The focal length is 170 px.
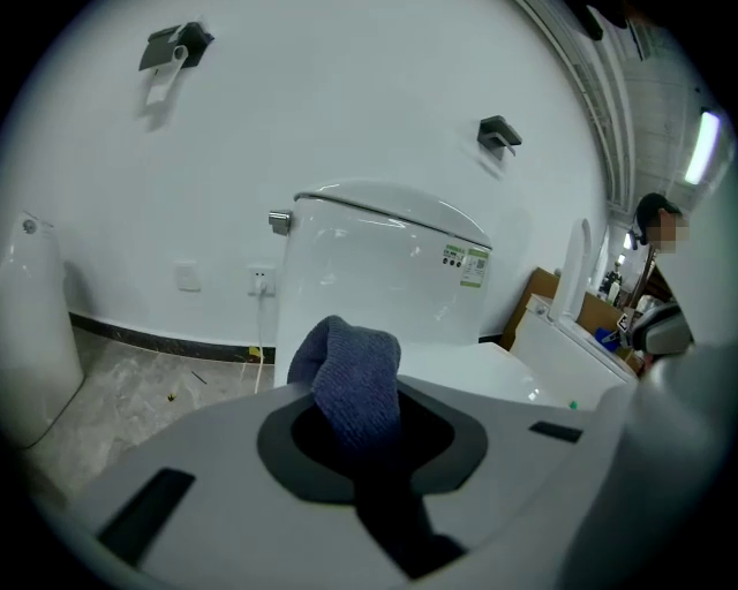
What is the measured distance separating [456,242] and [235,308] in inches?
25.02

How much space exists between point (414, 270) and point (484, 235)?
0.555 ft

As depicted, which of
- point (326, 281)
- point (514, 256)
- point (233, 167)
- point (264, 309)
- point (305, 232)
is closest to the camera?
point (305, 232)

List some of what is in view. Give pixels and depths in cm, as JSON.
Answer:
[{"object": "tank", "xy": [381, 275], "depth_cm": 24.8}]

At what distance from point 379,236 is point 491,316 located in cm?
108.1

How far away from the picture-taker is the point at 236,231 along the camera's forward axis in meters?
0.399

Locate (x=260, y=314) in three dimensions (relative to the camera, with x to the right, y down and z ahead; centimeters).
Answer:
(-35.8, 6.8, 52.4)

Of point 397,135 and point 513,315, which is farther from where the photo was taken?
point 513,315

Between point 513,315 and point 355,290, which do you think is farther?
point 513,315

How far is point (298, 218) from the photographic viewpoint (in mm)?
189

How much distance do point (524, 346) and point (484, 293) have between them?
69.9cm

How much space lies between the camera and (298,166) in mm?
377

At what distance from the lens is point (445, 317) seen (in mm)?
317

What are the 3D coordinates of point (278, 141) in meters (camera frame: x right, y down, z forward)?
(-0.228, -0.391, 0.330)

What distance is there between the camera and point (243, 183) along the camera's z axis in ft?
1.155

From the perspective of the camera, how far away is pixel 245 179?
348mm

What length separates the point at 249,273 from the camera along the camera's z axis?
0.460m

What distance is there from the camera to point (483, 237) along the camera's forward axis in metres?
0.288
